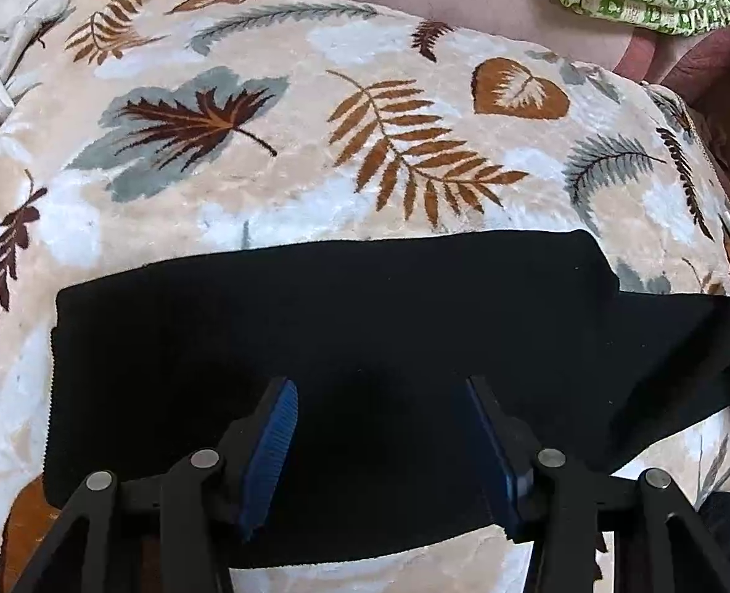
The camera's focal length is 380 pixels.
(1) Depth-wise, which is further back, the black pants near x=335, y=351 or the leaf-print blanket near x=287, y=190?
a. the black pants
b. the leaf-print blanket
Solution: b
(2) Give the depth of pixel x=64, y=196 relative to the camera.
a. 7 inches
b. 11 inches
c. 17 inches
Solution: a
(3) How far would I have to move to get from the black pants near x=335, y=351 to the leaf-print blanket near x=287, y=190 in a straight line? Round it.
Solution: 4 inches
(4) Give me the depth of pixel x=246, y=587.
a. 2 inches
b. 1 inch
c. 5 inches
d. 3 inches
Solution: c
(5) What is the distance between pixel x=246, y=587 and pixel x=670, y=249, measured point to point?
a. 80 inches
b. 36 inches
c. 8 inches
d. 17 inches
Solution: d
